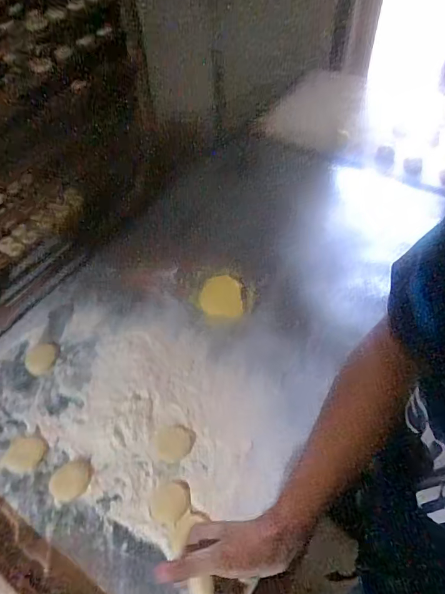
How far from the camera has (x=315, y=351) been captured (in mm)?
762

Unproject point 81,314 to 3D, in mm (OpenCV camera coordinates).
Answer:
(-298, 38, 857)

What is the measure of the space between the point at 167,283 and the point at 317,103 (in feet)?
3.244

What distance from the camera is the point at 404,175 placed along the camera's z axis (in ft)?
3.686

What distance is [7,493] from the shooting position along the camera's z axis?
659 millimetres

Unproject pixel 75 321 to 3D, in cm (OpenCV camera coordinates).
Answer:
(-30.8, 5.1, 85.2)

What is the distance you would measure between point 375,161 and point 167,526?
3.315ft

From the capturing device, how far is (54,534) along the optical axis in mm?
623

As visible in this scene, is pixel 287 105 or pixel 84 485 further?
pixel 287 105

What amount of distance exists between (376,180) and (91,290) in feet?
2.657

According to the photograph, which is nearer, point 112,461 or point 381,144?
point 112,461

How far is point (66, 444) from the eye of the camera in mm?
690

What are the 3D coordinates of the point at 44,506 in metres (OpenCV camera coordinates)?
(-0.284, 0.333, 0.645)

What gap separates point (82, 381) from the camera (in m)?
0.771

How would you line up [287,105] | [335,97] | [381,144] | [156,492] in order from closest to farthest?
[156,492], [381,144], [287,105], [335,97]

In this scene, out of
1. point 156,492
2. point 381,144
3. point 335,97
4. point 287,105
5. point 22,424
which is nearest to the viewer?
point 156,492

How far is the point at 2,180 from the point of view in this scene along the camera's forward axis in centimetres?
67.5

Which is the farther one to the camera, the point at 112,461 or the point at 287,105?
the point at 287,105

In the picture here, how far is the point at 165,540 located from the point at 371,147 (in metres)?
1.040

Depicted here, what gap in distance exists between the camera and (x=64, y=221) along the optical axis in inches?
30.48

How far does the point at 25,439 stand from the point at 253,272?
1.757 feet

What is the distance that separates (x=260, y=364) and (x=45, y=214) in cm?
49.0

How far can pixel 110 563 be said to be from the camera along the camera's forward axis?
0.595 meters
